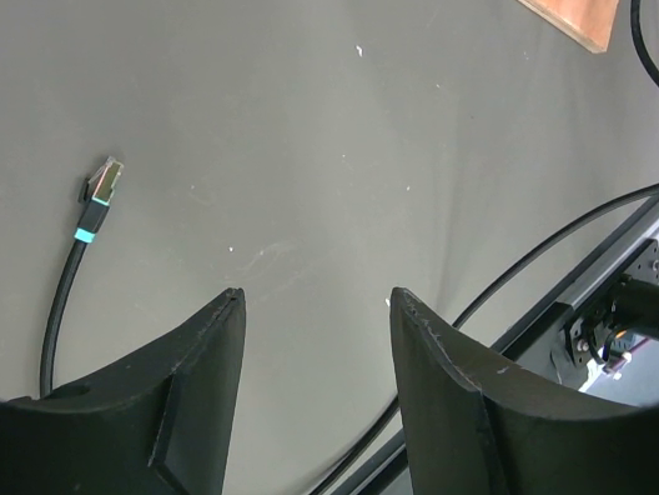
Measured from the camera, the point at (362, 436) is 16 inches away.
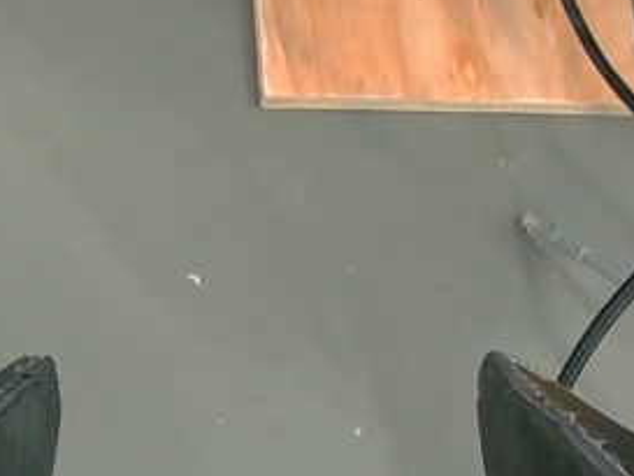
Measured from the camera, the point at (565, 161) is 20 inches away.
